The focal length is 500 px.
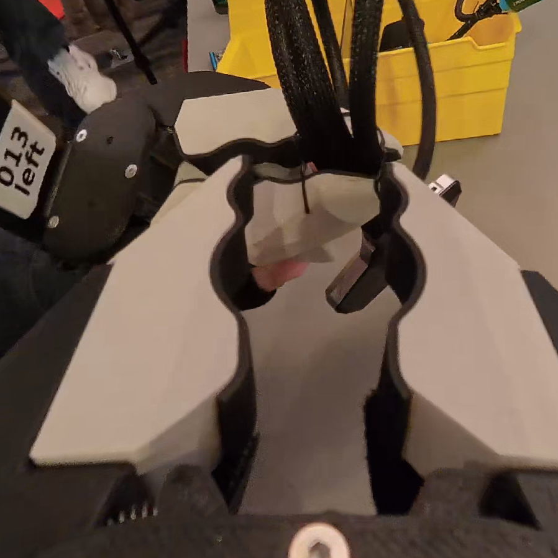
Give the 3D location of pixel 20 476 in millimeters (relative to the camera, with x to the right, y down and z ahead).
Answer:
(-30, 23, 66)

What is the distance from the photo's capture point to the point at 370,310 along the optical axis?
1.145 ft

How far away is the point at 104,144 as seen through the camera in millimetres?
211

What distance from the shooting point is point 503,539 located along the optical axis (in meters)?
0.054

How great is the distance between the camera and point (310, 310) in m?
0.364

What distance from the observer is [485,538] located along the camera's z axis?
0.176 ft

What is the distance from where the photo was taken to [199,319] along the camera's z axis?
8.4cm

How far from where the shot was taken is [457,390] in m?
0.072

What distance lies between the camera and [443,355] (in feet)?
0.251

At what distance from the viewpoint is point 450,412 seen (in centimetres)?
6.9
